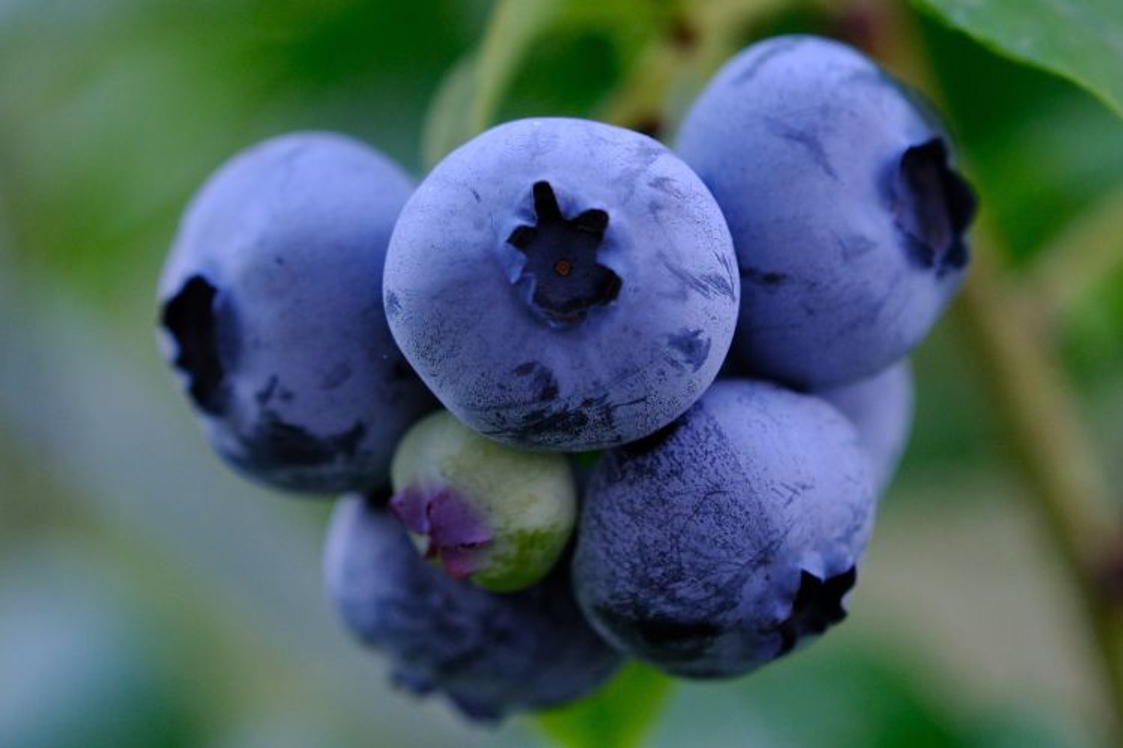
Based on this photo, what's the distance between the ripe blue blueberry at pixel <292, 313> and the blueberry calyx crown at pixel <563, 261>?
Approximately 1.7 cm
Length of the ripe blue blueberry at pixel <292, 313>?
Approximately 1.6 cm
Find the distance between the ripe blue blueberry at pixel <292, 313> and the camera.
Approximately 9.5 cm
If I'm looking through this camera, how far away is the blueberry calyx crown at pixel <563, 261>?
Approximately 8.3 cm
